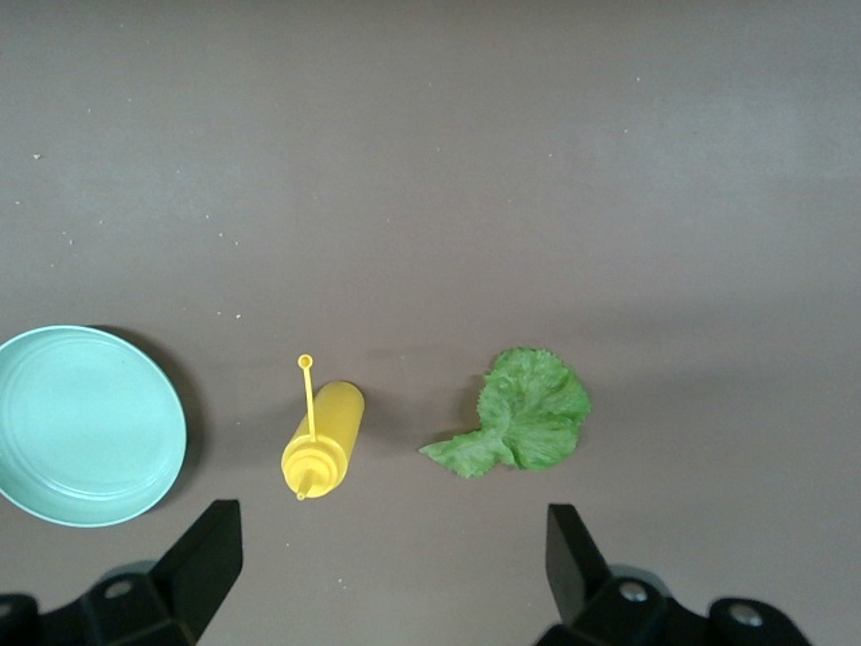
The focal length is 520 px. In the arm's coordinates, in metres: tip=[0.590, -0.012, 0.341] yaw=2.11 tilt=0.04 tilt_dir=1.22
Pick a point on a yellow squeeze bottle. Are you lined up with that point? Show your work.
Yellow squeeze bottle: at (315, 460)
Going straight down, the gripper lands at: (410, 335)
Error right in the image ~ -0.066 m
Error up in the image ~ -0.063 m
Image right, in the arm's axes = (cos(yaw), sin(yaw)) = (cos(2.11), sin(2.11)) = (-0.513, 0.858)
Image up, in the arm's axes = (-sin(yaw), cos(yaw)) = (-0.858, -0.513)
Move = error right * image right + error up * image up = -0.066 * (-0.513, 0.858) + (-0.063) * (-0.858, -0.513) = (0.088, -0.024) m
Goal = tip + move = (0.590, -0.012) + (0.088, -0.024) = (0.678, -0.036) m
Distance to move = sqrt(0.088**2 + (-0.024)**2) = 0.091 m
Lined up (within 0.02 m)? 0.091 >= 0.02, so no
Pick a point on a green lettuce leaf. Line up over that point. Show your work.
Green lettuce leaf: at (533, 403)
Going straight down, the gripper lands at: (410, 335)
Error right in the image ~ 0.118 m
Error up in the image ~ -0.067 m
Image right, in the arm's axes = (cos(yaw), sin(yaw)) = (cos(2.11), sin(2.11)) = (-0.513, 0.858)
Image up, in the arm's axes = (-sin(yaw), cos(yaw)) = (-0.858, -0.513)
Move = error right * image right + error up * image up = 0.118 * (-0.513, 0.858) + (-0.067) * (-0.858, -0.513) = (-0.003, 0.136) m
Goal = tip + move = (0.590, -0.012) + (-0.003, 0.136) = (0.587, 0.124) m
Distance to move = sqrt((-0.003)**2 + 0.136**2) = 0.136 m
Lined up before moving (within 0.02 m)? 0.136 >= 0.02, so no
